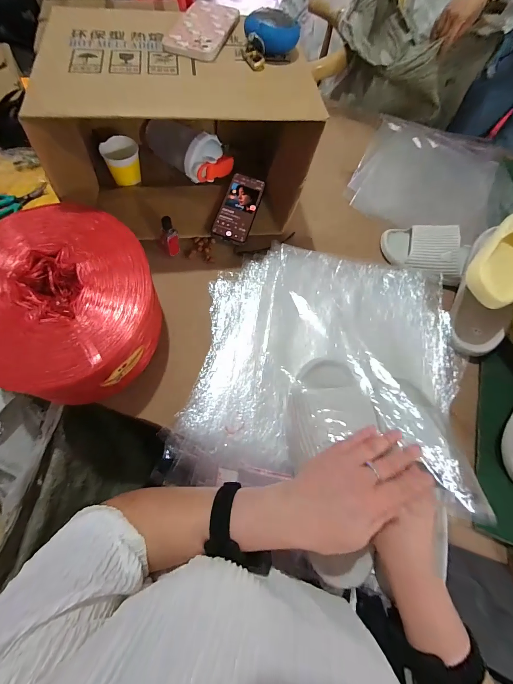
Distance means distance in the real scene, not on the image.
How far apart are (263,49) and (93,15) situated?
0.289m

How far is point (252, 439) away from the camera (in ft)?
1.466

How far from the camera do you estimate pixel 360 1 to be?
0.928 meters

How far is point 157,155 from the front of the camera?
610 mm

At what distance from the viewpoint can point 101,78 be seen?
1.162 feet

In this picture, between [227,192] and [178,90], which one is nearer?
[178,90]

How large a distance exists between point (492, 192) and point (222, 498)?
2.978 ft

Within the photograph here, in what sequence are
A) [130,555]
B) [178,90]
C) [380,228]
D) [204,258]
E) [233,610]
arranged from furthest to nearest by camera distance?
[380,228] → [204,258] → [178,90] → [130,555] → [233,610]

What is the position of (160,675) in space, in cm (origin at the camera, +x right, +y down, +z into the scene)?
(-6.0, 19.9, 19.7)

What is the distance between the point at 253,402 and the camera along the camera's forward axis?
0.460 meters

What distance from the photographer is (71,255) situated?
393mm

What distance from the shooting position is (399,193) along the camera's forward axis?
0.697m

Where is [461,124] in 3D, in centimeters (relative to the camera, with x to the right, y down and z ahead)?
(69.7, -75.3, 98.1)

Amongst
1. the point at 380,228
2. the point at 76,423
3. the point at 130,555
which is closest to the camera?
the point at 130,555

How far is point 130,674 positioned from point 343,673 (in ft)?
0.492

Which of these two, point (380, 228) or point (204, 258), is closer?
point (204, 258)

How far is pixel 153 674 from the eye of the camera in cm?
19.7

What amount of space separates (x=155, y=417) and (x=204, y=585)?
1.024ft

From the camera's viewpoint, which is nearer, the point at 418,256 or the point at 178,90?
the point at 178,90

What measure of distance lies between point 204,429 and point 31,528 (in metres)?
0.278

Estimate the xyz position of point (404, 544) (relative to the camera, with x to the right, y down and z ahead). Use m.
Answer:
(0.153, 0.208, 0.347)

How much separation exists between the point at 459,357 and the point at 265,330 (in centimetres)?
34.5

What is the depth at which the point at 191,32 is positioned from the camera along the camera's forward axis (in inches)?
15.57
